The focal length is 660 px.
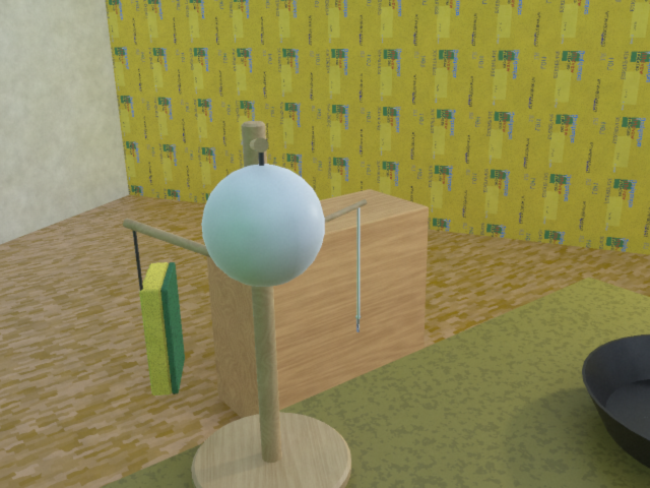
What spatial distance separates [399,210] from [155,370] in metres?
1.43

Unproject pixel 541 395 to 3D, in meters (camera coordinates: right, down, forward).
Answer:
(0.234, 0.164, 0.715)

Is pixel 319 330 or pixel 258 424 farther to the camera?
pixel 319 330

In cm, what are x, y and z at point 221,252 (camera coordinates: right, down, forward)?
(-5.3, 0.4, 33.9)

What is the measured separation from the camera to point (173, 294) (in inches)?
25.16

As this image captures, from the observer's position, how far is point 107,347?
2.41 m

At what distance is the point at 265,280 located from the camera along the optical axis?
0.35m

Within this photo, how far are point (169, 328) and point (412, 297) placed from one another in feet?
5.05

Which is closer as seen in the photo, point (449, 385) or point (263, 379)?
point (263, 379)

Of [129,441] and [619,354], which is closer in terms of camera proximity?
[619,354]

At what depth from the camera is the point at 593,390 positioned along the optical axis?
0.67m

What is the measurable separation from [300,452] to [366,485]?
0.07m

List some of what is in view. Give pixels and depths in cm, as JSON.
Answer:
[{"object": "sponge", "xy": [163, 328], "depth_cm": 61.3}, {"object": "ball", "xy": [263, 225], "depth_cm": 32.9}]

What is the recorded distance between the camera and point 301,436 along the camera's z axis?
0.63 meters

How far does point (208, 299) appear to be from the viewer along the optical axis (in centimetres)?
278.3

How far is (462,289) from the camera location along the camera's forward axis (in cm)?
283.0

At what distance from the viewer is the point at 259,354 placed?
561 millimetres

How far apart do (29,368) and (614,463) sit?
211.2 centimetres
